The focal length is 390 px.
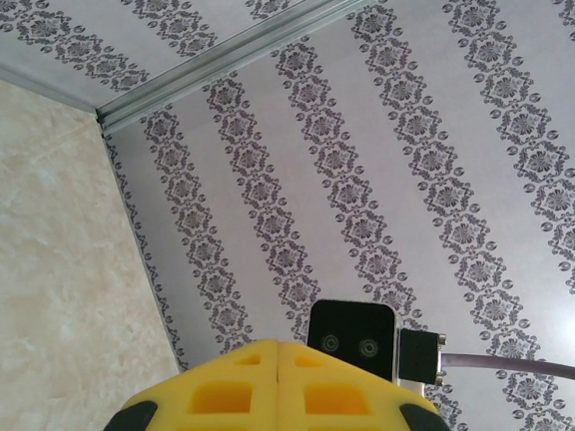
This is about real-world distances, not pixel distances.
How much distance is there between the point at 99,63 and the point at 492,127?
599 mm

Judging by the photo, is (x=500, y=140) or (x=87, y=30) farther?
(x=500, y=140)

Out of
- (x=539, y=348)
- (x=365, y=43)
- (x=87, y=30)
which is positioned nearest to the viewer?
(x=87, y=30)

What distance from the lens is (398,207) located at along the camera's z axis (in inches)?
24.21

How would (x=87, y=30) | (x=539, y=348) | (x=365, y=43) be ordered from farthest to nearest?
1. (x=365, y=43)
2. (x=539, y=348)
3. (x=87, y=30)

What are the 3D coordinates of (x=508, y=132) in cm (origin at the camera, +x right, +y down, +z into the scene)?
(32.5, -12.2, 58.3)

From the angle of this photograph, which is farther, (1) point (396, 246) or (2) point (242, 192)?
(2) point (242, 192)

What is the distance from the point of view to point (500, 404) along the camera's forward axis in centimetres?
57.7

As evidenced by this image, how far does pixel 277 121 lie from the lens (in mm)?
662

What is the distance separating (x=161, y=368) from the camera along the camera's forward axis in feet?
1.834

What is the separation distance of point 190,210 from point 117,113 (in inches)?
8.73

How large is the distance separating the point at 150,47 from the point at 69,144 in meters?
0.193

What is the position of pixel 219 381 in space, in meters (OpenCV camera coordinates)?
(-0.012, 0.030, 0.071)

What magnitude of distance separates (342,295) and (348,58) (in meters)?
0.383

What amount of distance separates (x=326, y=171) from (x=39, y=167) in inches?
16.09

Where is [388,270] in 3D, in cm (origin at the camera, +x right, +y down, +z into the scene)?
(15.7, 8.6, 61.5)

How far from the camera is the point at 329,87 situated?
0.644 metres

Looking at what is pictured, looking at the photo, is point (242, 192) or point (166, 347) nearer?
point (166, 347)

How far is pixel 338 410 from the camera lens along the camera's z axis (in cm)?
7.3

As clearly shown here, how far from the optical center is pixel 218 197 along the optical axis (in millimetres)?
680

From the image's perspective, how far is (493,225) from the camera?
1.916 feet

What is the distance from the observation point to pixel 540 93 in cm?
57.5

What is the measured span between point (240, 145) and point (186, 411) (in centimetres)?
63.4
